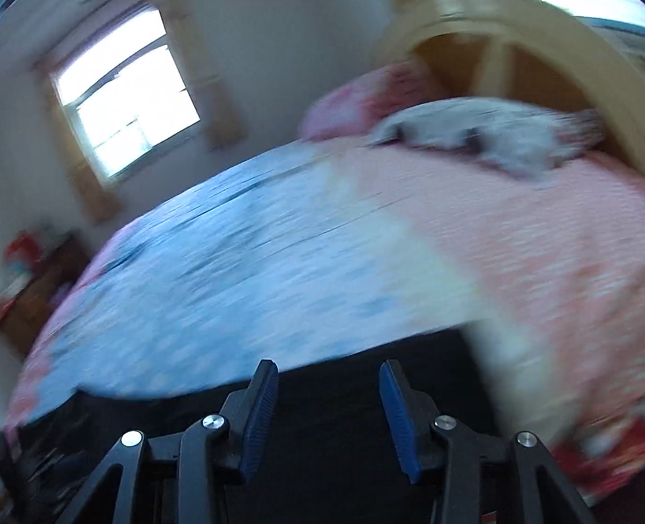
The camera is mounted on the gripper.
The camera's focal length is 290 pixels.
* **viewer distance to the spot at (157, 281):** 575 mm
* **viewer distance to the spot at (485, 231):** 291 mm
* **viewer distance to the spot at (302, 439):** 169 mm
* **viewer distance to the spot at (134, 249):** 878 mm
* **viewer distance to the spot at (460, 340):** 182 mm
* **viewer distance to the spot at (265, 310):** 340 mm
